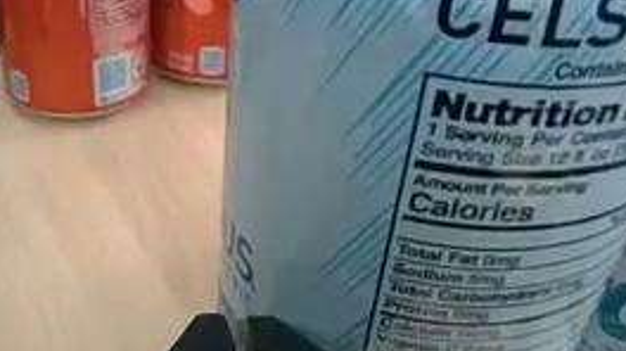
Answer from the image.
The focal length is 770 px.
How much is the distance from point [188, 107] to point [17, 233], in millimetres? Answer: 103 millimetres
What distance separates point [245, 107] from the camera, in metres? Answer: 0.103 metres
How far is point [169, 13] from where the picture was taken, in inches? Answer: 12.9 inches
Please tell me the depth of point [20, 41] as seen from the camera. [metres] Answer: 0.294 metres
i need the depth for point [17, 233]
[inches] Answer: 10.1 inches
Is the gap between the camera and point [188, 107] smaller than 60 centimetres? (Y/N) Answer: Y
